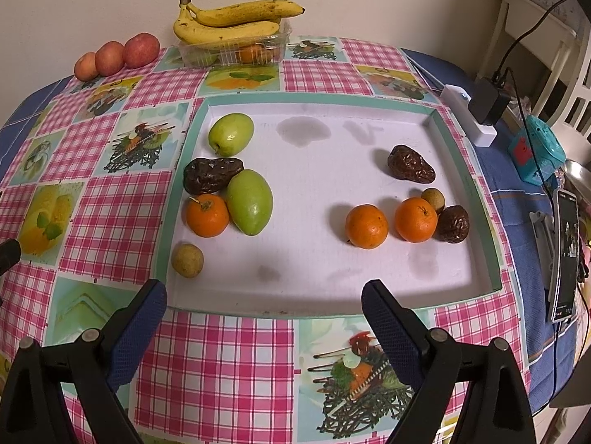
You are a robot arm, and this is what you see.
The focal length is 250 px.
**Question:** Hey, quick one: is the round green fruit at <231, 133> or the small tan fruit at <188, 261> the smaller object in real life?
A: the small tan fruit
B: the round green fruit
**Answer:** A: the small tan fruit

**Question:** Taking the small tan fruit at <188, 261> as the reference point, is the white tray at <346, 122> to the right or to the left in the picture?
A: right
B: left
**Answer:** A: right

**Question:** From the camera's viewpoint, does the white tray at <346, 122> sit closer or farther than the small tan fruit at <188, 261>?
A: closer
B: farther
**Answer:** B: farther

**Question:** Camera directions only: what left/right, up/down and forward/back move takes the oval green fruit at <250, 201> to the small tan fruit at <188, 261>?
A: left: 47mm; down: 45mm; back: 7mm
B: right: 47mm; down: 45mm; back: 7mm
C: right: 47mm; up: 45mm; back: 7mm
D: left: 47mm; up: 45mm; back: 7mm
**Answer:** A: left: 47mm; down: 45mm; back: 7mm

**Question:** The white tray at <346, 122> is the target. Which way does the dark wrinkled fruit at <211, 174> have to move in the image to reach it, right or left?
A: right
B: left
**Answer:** A: right

